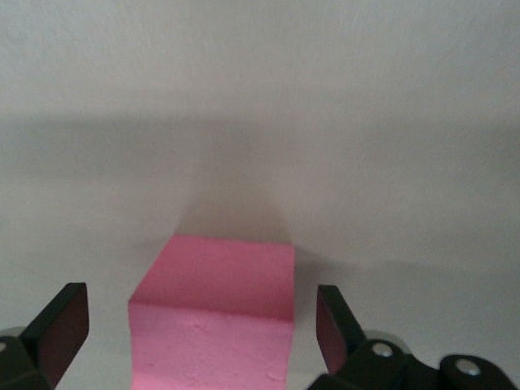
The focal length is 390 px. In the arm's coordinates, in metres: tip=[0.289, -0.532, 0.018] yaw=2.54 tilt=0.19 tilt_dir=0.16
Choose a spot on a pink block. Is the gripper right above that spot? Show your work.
Pink block: pixel (210, 308)
Spot straight below the gripper: (202, 309)
Offset right in the image: about 0.009 m
Offset up in the image: about 0.020 m
Image right, in the arm's axes = (cos(yaw), sin(yaw)) = (cos(2.54), sin(2.54)) = (-0.824, 0.566)
Image up, in the arm's axes = (-sin(yaw), cos(yaw)) = (-0.566, -0.824)
Move = offset right * image right + offset up * image up = 0.009 * (-0.824, 0.566) + 0.020 * (-0.566, -0.824) = (-0.019, -0.011) m
New position = tip + move = (0.289, -0.532) + (-0.019, -0.011) = (0.270, -0.543) m
Length of the move = sqrt((-0.019)^2 + (-0.011)^2) = 0.022 m
Lined up (within 0.02 m)? 0.022 >= 0.02, so no
